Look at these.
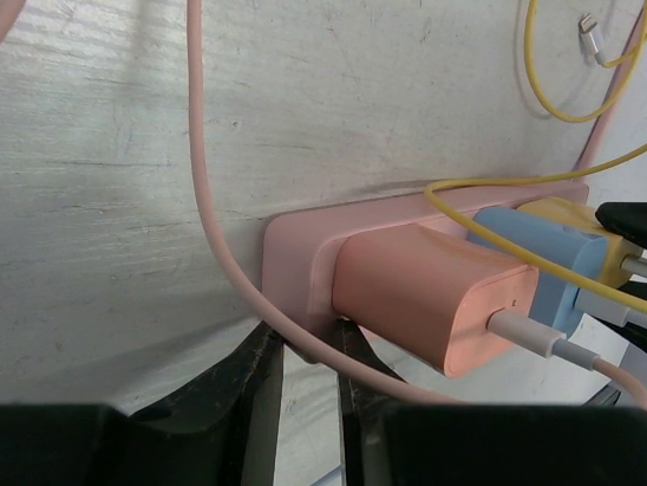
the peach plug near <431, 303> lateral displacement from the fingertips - Right by 3.1 centimetres
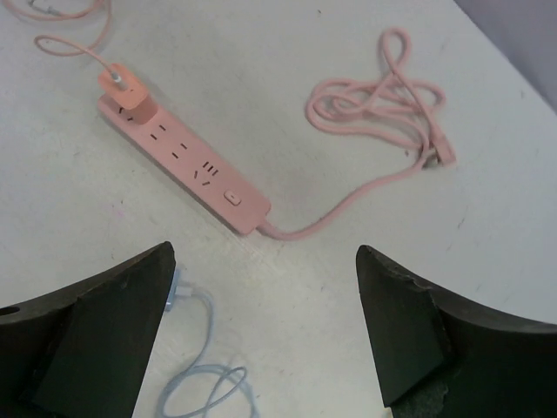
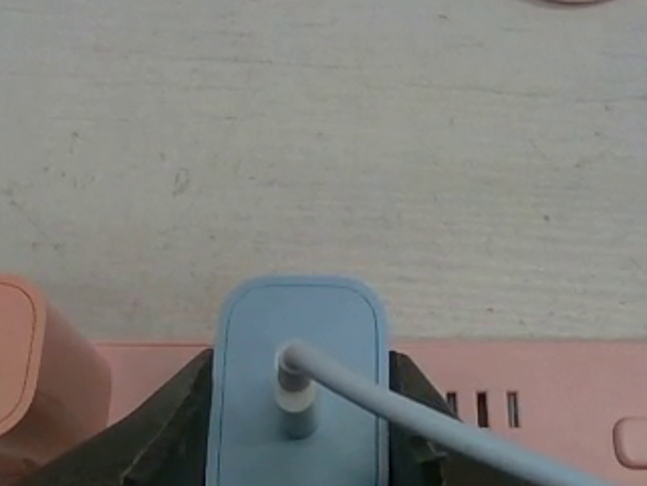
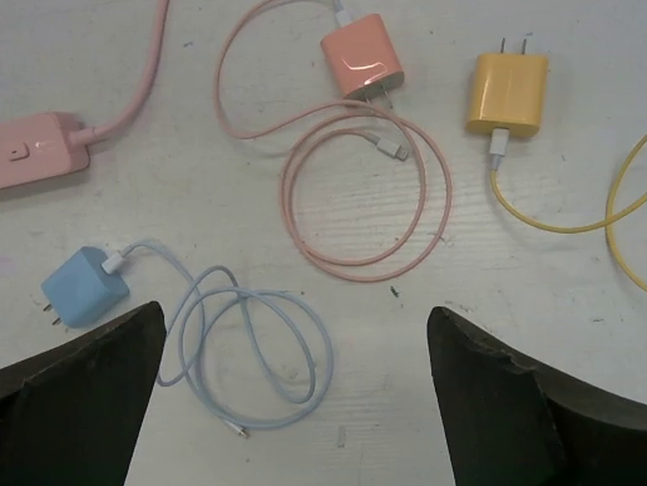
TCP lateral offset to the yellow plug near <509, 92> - Right by 12.0 centimetres
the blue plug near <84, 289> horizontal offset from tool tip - Left by 15.4 centimetres
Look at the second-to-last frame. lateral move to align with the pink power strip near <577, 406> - Right by 5.6 centimetres
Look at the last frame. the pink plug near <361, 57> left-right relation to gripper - Right
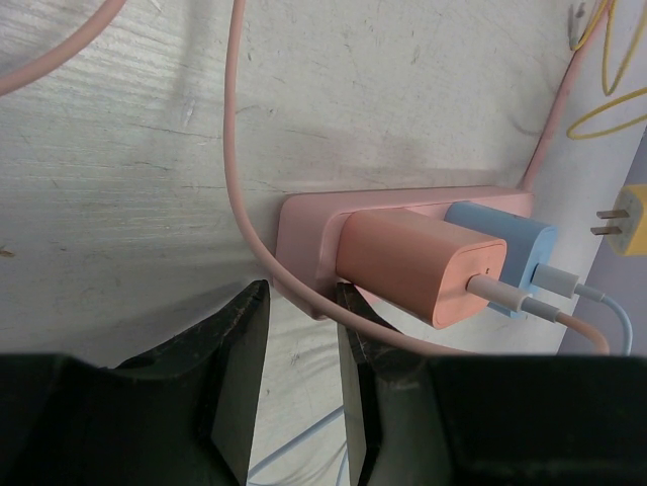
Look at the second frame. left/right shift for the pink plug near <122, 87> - Left by 13.3 centimetres
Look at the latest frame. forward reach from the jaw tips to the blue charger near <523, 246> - 2.3 centimetres
